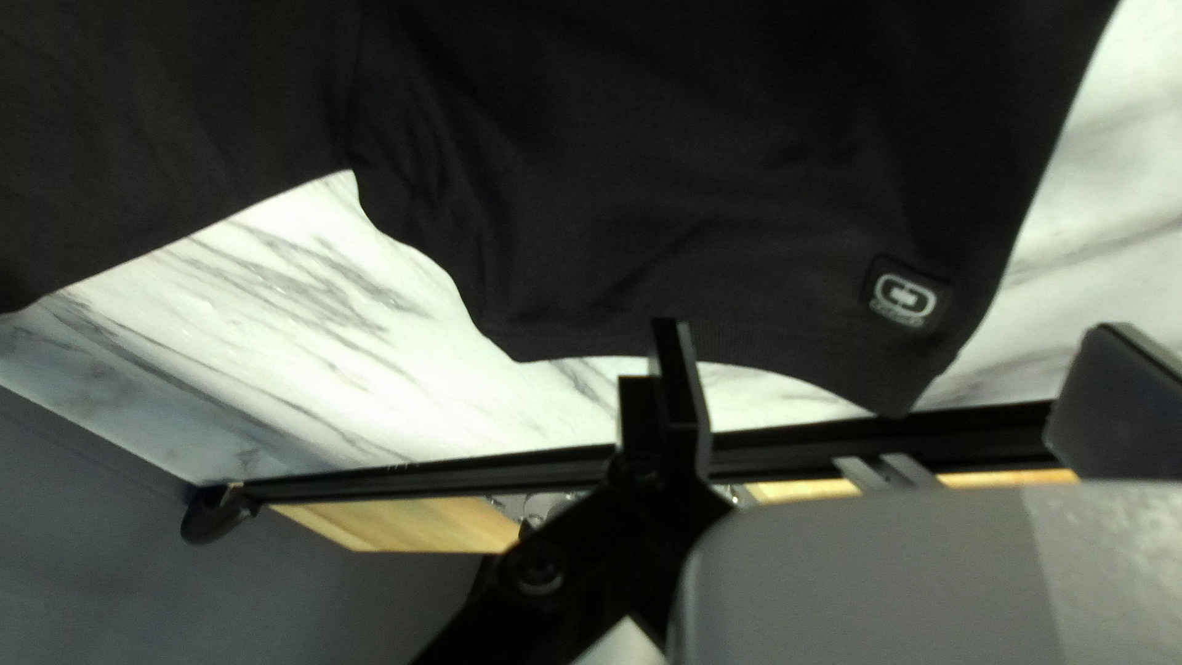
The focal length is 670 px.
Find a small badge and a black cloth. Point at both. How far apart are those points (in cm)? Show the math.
Small badge: pixel (905, 296), depth ≈ 18.8 cm
Black cloth: pixel (748, 167), depth ≈ 17.3 cm
Difference in the image plane ≈ 5.8 cm
Depth difference = 18.8 - 17.3 = 1.5 cm
Total distance = √(difference in the image plane² + depth difference²) = √(5.8² + 1.5²) = 6.0 cm
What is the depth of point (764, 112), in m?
0.160
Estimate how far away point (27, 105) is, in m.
0.223
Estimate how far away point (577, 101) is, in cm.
17.0
